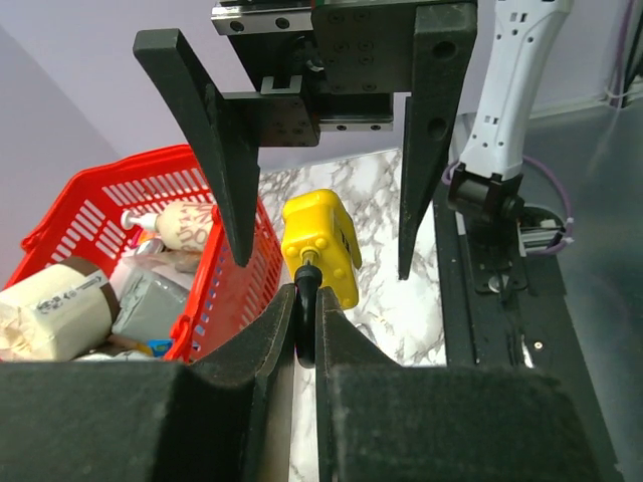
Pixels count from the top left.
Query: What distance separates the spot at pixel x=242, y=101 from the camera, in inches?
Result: 8.0 in
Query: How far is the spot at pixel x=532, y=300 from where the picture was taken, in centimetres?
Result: 52.4 cm
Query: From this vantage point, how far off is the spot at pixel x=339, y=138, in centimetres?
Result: 82.6 cm
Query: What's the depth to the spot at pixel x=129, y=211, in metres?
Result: 0.628 m
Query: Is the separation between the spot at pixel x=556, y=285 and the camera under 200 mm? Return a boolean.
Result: False
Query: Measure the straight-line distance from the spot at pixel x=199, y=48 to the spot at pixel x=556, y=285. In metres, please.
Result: 0.708 m
